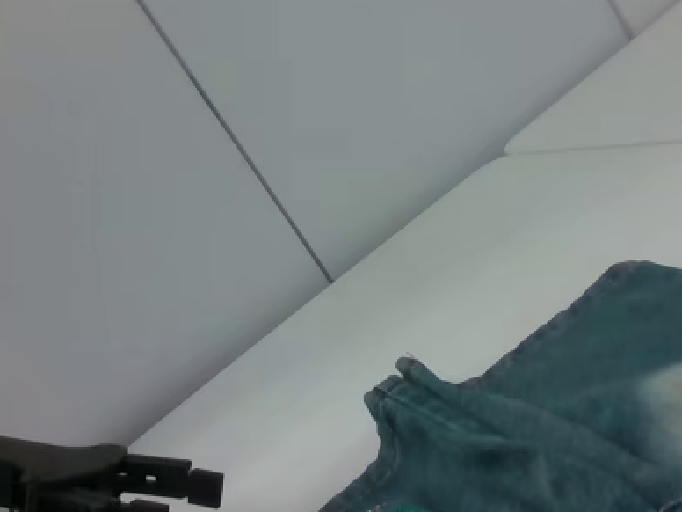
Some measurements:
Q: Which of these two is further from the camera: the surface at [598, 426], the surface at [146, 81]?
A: the surface at [146, 81]
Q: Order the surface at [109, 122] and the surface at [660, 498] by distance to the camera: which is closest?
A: the surface at [660, 498]
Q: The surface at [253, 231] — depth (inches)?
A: approximately 37.0 inches
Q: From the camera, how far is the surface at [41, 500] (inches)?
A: approximately 20.4 inches
